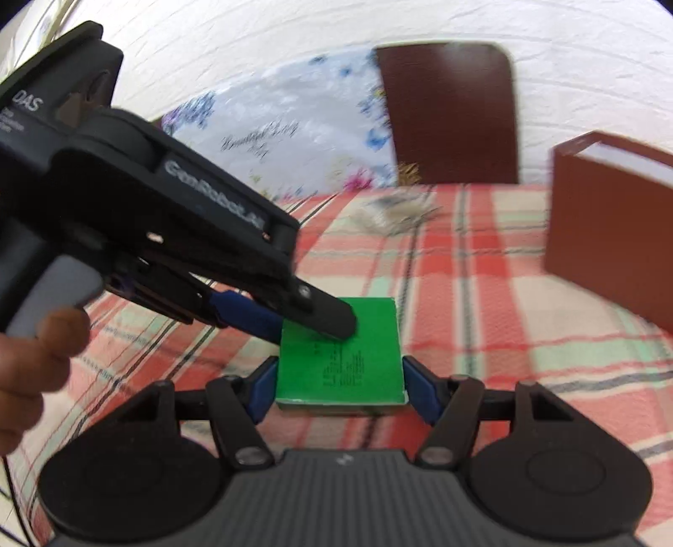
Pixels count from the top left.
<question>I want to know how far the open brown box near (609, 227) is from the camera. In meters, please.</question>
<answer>The camera is 0.158 meters from the open brown box near (609, 227).</answer>
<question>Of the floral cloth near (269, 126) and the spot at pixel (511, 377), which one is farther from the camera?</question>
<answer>The floral cloth near (269, 126) is farther.</answer>
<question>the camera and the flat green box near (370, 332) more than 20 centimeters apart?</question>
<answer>no</answer>
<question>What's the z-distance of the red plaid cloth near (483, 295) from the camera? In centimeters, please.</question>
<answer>I'd say 22.0 centimeters.</answer>
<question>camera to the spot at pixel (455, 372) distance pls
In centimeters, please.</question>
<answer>Looks like 16.5 centimeters.</answer>
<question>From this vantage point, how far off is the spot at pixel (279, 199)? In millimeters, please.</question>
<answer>About 567 millimeters from the camera.</answer>
